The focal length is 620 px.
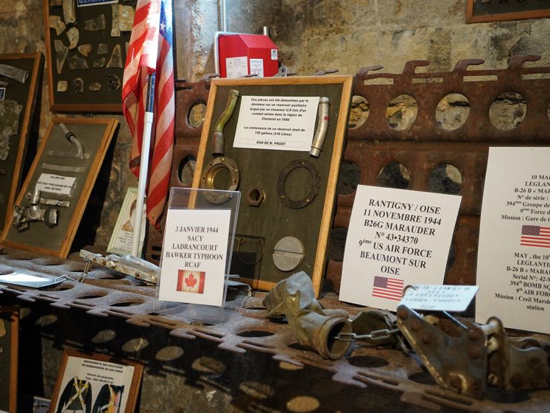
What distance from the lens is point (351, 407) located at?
1959 mm

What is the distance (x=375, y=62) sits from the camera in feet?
8.04

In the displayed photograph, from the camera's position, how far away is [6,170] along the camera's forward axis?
270 centimetres

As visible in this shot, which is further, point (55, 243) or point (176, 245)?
point (55, 243)

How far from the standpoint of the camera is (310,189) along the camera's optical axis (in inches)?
72.1

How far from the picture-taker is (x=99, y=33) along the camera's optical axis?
100.0 inches

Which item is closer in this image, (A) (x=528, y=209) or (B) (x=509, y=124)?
(A) (x=528, y=209)

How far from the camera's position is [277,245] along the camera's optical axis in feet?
6.07

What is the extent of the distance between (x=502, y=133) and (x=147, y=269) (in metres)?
1.14

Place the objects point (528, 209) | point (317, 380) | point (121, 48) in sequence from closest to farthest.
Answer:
point (528, 209) < point (317, 380) < point (121, 48)

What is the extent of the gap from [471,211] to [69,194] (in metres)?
1.52

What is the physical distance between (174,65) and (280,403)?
1300mm

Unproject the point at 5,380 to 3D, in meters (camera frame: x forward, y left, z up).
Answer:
(2.27, 0.99, -0.64)

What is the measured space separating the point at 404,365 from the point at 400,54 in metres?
1.46

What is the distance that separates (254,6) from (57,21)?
841 millimetres

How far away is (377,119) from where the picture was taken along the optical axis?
1.86 metres

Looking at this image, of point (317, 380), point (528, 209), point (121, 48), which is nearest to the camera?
point (528, 209)

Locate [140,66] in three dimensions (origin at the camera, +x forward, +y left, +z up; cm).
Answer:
(217, 47, 49)

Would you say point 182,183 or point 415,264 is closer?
point 415,264

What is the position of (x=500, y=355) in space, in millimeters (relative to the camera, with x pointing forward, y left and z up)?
(1193, -437, -288)

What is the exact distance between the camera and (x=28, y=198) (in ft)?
8.11

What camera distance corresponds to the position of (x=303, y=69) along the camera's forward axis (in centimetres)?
264

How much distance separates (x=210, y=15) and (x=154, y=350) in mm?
1324
